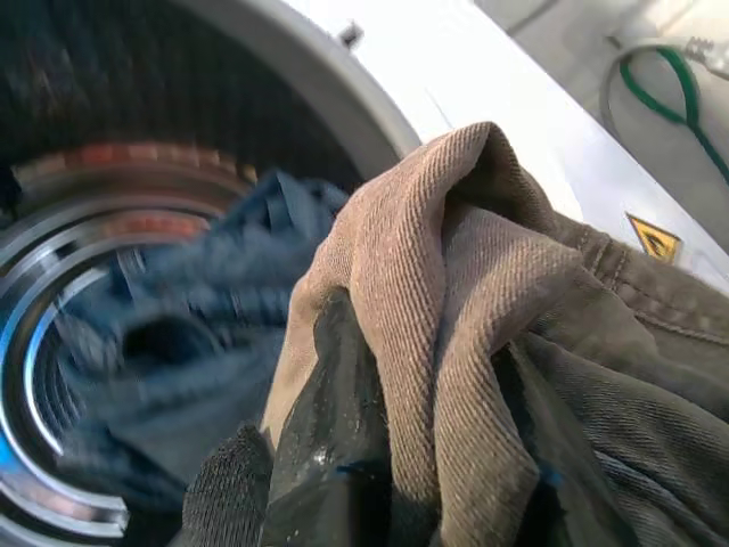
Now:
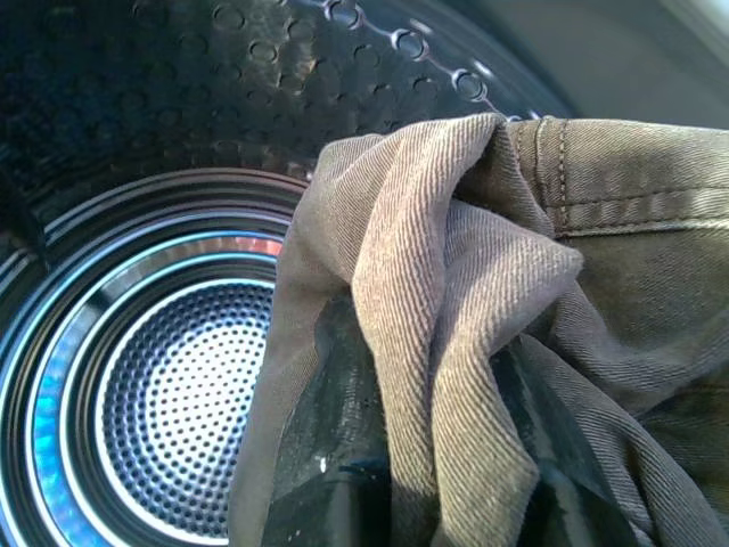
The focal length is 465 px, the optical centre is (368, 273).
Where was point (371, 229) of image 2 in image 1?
moved
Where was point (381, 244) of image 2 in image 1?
moved
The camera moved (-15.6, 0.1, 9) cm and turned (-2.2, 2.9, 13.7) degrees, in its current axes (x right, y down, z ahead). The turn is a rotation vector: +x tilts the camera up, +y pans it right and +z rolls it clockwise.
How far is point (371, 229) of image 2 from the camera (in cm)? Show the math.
Match in image 1: it moved, so can't triangulate
Depth by eye ~ 6.7 cm
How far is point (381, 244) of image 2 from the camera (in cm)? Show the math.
Match in image 1: it moved, so can't triangulate
Depth by eye ~ 6.4 cm
